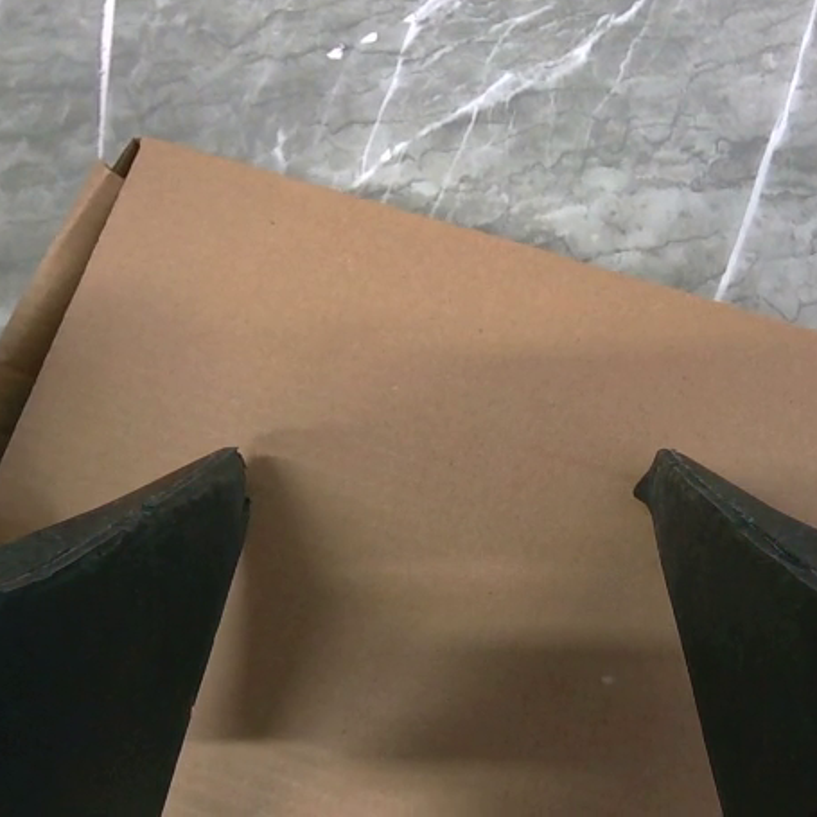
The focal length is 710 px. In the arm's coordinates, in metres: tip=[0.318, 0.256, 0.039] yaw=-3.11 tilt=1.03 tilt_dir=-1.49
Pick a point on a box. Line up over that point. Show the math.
Box: pixel (448, 403)
Spot straight below the gripper: (448, 470)
Offset right in the image ≈ -0.001 m
Offset up in the image ≈ 0.014 m
Image right, in the arm's axes = (cos(yaw), sin(yaw)) = (cos(-3.11), sin(-3.11)) = (-1.000, -0.032)
Image up, in the arm's axes = (-sin(yaw), cos(yaw)) = (0.032, -1.000)
Move = offset right × image right + offset up × image up = -0.001 × (-1.000, -0.032) + 0.014 × (0.032, -1.000) = (0.001, -0.014) m
Goal = tip + move = (0.318, 0.256) + (0.001, -0.014) = (0.319, 0.242) m
Distance to move = √(0.001² + (-0.014)²) = 0.014 m
Already lined up (within 0.02 m)? 0.014 < 0.02, so yes
